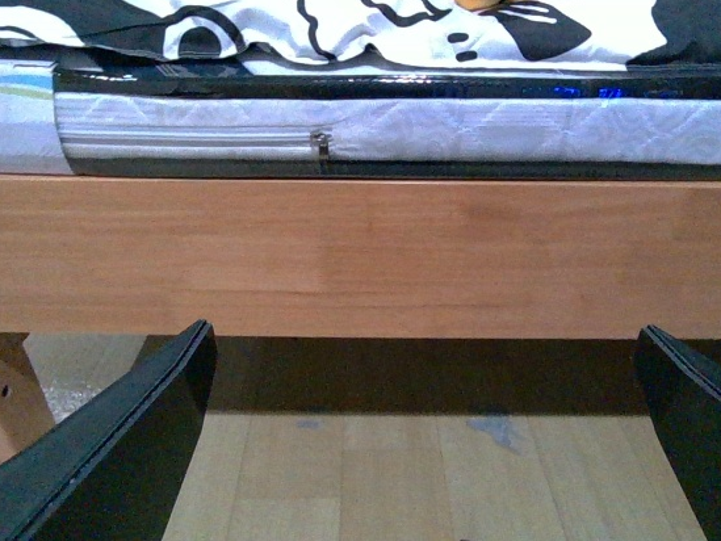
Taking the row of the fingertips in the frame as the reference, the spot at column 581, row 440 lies below it.
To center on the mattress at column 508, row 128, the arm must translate right.
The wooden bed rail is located 32.2 cm from the end effector's fingertips.
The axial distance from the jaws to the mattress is 28.0 cm.
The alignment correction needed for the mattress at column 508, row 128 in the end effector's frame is 8.6 cm to the right and 5.1 cm down.
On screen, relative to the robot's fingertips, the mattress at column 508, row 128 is higher.
